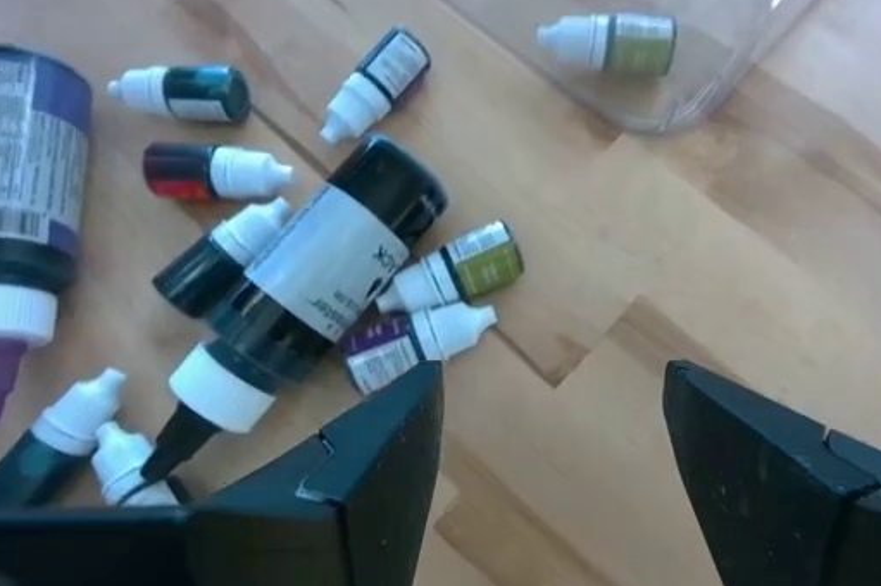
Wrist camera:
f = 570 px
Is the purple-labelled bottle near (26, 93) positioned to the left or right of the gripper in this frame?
left
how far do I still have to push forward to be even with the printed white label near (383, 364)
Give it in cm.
~5.5 cm
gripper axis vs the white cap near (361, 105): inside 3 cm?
no
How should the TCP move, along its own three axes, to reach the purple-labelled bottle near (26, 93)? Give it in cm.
16.9 cm to the left, 5.4 cm up and 9.7 cm forward
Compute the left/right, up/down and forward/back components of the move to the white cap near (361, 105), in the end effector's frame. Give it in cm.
6.4 cm to the left, 5.0 cm up and 11.2 cm forward
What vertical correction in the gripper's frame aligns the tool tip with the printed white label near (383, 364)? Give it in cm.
2.2 cm down
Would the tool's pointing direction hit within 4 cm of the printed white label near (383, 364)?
no
